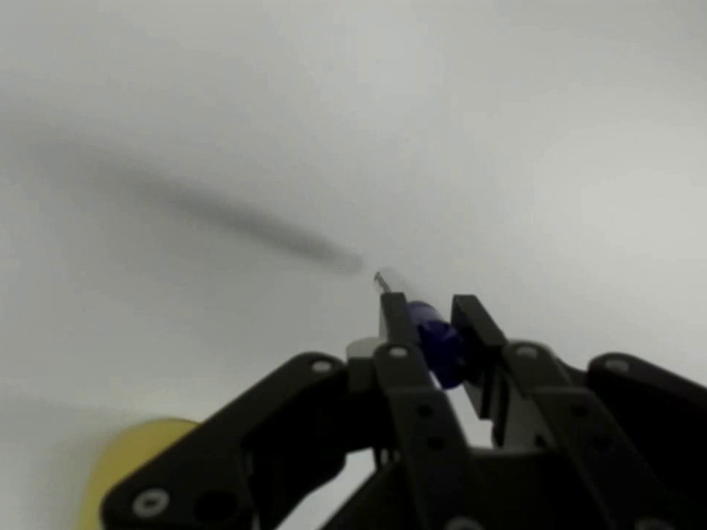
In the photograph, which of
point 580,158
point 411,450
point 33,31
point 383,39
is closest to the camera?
point 411,450

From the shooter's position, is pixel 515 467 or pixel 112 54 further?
pixel 112 54

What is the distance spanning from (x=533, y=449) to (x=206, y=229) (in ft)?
0.710

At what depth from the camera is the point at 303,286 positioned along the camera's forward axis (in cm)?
30.4

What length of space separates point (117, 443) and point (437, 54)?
0.276 m

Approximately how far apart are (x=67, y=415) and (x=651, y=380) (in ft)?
0.945

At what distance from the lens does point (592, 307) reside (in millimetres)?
359

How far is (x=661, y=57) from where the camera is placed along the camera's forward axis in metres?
0.311

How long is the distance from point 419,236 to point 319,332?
3.17 inches

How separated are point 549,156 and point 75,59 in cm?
25.1

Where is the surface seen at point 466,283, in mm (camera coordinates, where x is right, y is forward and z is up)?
(68, 330, -11)

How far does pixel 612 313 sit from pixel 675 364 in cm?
7.6

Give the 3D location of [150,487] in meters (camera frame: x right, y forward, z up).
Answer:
(-0.032, 0.084, -0.035)

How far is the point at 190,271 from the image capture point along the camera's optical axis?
0.933 feet

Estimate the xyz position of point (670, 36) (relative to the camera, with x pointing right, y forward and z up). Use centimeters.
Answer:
(17.6, 30.8, 12.8)

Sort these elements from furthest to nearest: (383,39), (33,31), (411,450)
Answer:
(383,39)
(33,31)
(411,450)

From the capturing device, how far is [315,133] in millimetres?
278

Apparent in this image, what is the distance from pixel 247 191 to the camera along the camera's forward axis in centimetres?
27.9

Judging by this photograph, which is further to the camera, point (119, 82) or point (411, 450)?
point (119, 82)

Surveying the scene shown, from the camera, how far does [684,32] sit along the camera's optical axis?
30.9 centimetres

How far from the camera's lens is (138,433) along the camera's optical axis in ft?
0.986

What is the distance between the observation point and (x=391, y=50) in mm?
274

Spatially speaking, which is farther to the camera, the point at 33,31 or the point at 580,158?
the point at 580,158
